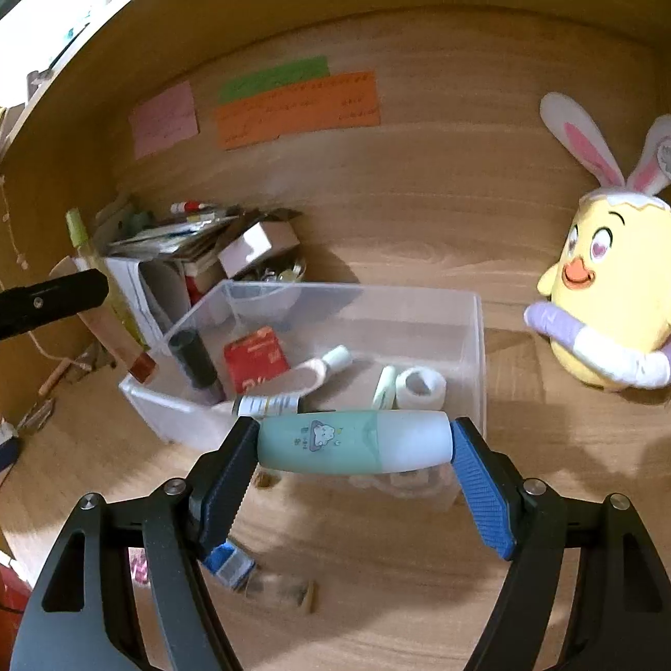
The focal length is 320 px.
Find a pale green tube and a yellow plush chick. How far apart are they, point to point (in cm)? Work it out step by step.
Pale green tube: at (362, 441), depth ≈ 10.6 cm
Yellow plush chick: at (620, 275), depth ≈ 16.9 cm
Difference across the image ≈ 21.1 cm
Depth difference = 16.9 - 10.6 = 6.3 cm
Distance = √(difference across the image² + depth difference²) = √(21.1² + 6.3²) = 22.0 cm
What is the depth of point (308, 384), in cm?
26.9
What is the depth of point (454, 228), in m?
0.327
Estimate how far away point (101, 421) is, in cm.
27.7
